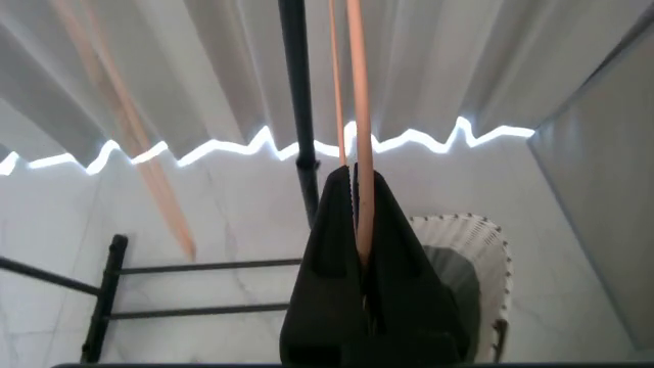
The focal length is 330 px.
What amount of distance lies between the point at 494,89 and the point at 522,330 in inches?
30.99

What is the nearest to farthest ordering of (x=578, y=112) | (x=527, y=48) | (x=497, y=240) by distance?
(x=497, y=240) < (x=527, y=48) < (x=578, y=112)

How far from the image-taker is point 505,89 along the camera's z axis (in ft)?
3.62

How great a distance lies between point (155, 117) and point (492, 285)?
1.10 metres

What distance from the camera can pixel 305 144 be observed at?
0.41 m

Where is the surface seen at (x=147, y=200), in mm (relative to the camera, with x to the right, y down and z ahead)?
(-669, 58, 1227)

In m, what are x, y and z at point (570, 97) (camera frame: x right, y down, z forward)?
(0.878, -0.316, 1.169)

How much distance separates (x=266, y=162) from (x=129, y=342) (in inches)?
29.45

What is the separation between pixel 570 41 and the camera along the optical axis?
95.6cm

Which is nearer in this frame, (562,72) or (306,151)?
(306,151)

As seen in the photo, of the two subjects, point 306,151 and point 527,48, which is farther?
point 527,48

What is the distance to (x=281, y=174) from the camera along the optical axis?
50.03 inches

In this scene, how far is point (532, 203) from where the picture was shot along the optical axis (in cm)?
121.6

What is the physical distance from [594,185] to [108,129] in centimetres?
168.7

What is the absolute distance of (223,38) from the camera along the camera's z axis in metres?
0.87

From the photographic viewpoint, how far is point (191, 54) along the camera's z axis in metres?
0.90

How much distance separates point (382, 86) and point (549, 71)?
54.3 cm

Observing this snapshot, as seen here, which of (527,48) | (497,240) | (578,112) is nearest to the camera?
(497,240)

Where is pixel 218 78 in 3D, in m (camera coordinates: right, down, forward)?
(-0.317, -0.316, 0.966)

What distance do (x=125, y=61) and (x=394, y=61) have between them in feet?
2.52

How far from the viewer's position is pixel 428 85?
1066 millimetres

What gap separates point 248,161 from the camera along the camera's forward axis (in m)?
1.29

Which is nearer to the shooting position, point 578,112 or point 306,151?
point 306,151
